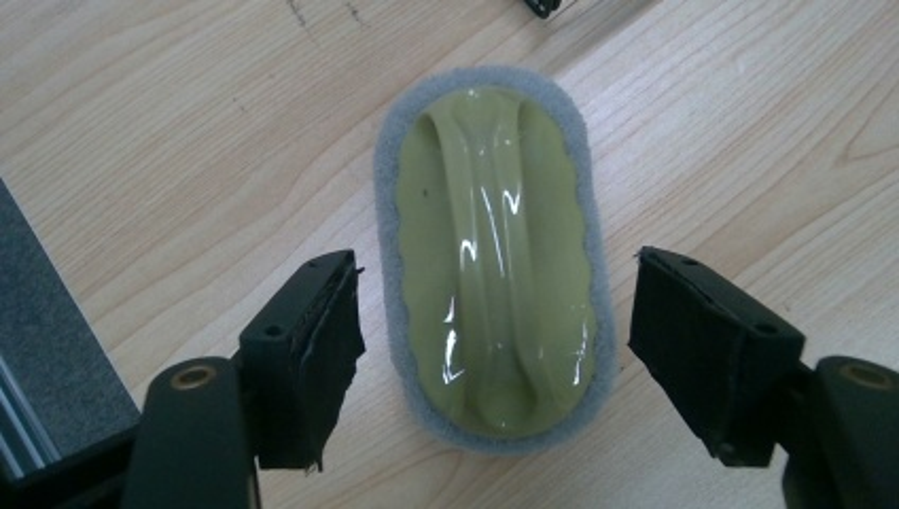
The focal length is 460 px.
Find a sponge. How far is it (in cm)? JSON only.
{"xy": [501, 331], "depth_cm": 13.9}
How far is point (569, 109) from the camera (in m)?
0.18
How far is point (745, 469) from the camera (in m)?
0.17
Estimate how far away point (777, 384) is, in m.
0.07
